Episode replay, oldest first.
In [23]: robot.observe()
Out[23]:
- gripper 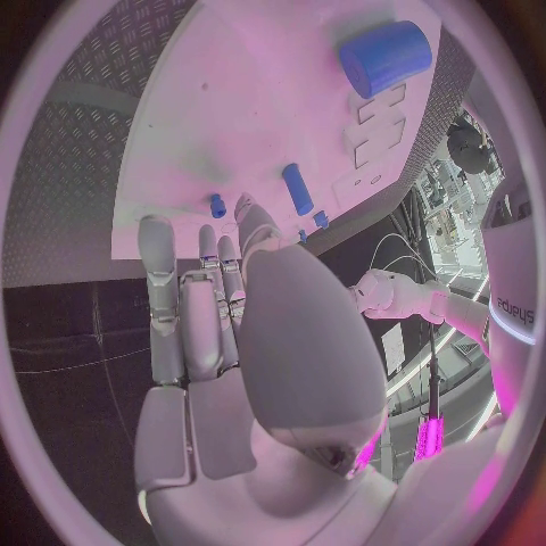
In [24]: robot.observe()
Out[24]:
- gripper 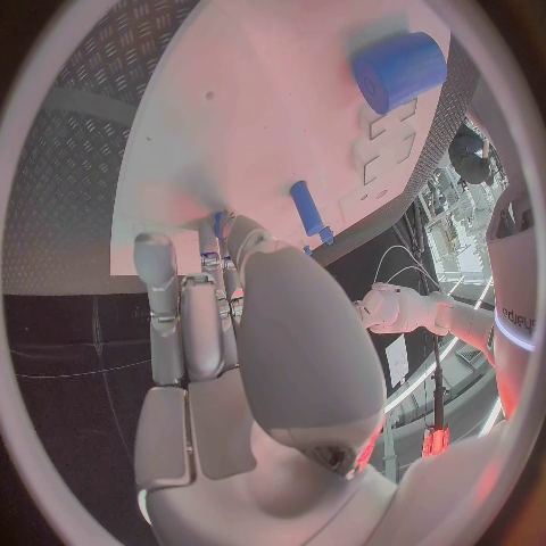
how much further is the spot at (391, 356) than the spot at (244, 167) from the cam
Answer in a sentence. I'd say 763 millimetres.
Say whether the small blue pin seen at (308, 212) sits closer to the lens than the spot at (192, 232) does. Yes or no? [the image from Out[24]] Yes.
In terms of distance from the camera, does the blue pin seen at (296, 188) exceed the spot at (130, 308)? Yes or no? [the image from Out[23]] No.
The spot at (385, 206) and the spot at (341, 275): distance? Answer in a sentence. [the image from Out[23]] My estimate is 441 millimetres.
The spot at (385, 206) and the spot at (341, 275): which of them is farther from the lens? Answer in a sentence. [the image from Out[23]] The spot at (341, 275) is further away.
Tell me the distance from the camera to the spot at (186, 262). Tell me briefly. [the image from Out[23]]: Looks like 251 millimetres.
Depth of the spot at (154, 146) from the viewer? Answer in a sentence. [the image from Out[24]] The depth is 60 millimetres.
